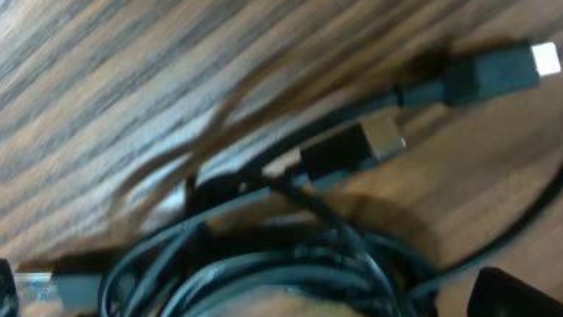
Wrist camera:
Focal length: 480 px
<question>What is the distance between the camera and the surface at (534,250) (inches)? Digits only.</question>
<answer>6.8</answer>
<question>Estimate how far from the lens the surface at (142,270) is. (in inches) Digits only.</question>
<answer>5.4</answer>
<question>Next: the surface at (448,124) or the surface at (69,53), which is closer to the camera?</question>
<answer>surface at (69,53)</answer>
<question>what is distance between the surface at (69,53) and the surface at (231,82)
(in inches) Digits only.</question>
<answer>1.5</answer>
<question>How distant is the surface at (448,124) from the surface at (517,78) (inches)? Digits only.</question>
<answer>0.9</answer>
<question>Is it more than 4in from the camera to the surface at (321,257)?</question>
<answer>yes</answer>
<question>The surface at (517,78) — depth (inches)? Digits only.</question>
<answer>4.6</answer>
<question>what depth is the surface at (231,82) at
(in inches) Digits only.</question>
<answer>4.4</answer>
